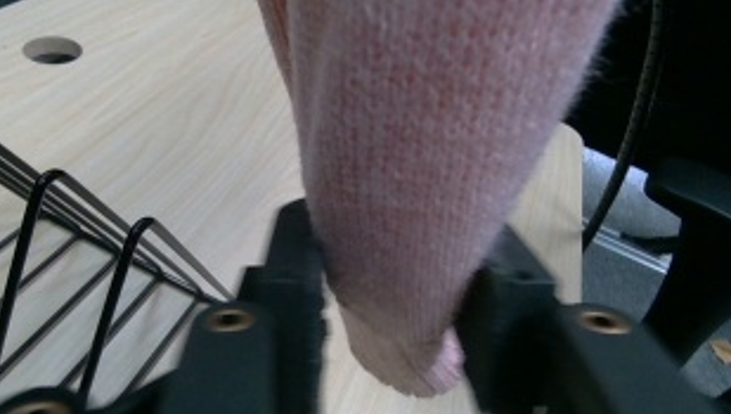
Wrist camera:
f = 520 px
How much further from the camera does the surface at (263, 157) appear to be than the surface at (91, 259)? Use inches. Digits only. 4.5
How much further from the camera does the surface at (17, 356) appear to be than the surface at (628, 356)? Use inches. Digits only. 8.0
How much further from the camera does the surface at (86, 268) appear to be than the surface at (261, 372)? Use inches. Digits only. 10.2
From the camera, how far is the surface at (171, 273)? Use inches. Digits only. 13.1
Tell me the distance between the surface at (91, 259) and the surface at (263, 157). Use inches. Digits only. 6.5
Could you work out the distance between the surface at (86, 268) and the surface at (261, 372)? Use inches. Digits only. 12.2
